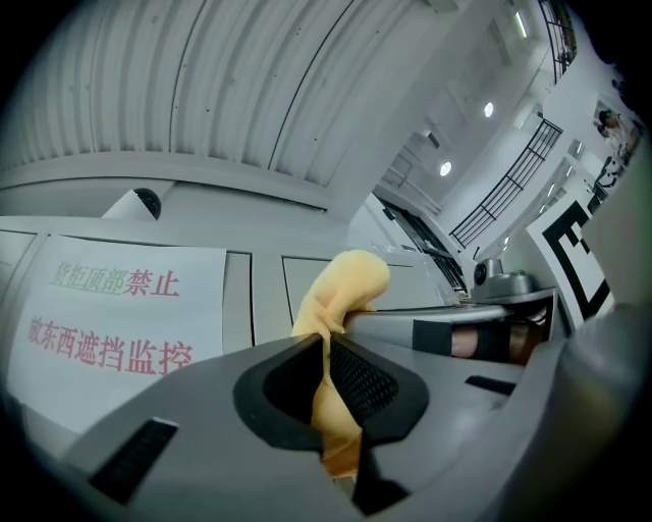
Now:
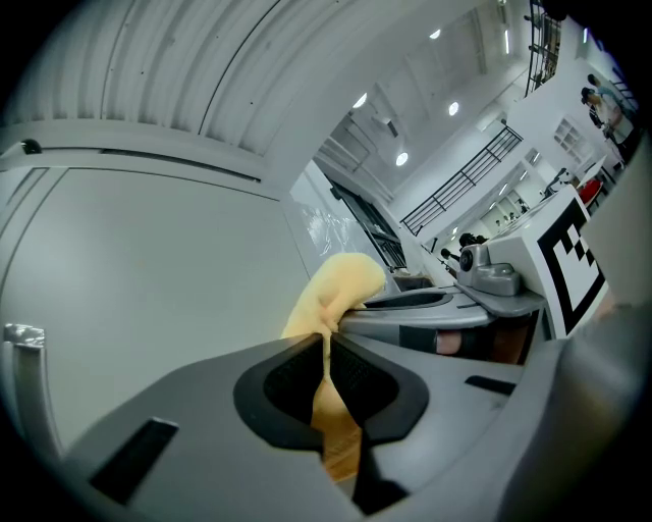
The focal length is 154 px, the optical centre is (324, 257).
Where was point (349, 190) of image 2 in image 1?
[396, 205]
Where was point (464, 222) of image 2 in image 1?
[515, 230]
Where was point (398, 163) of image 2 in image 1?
[443, 173]
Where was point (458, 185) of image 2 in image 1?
[506, 190]
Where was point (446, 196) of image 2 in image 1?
[495, 204]
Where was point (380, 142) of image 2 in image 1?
[422, 154]
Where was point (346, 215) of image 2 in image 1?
[400, 235]
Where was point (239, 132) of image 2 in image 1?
[305, 166]
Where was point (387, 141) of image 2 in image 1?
[429, 152]
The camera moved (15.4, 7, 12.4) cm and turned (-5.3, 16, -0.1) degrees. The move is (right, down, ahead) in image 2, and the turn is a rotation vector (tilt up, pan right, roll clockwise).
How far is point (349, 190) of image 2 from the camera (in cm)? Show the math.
Same point in image 1: (396, 205)
Lens distortion: small
Without the rotation = (396, 205) rotated by (5.3, -16, 0.1) degrees = (350, 194)
Parallax in y = 194 - 190 = 4 px, too small to triangulate
Estimated depth ≈ 442.9 cm
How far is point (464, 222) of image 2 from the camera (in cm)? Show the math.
Same point in image 1: (515, 230)
Lens distortion: too large to triangulate
Estimated depth ≈ 489.8 cm
